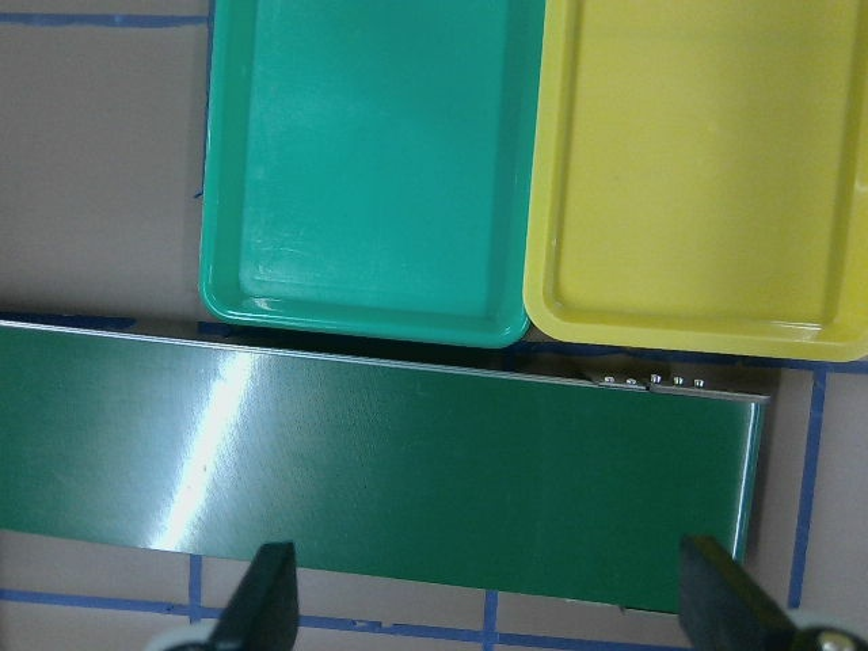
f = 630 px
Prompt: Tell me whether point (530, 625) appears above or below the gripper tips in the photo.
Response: Below.

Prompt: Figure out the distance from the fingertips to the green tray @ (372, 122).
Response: 39.1 centimeters.

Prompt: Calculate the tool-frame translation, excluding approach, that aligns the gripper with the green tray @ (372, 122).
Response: Left 6.2 centimeters / up 17.6 centimeters.

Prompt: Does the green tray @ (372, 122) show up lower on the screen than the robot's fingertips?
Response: No.

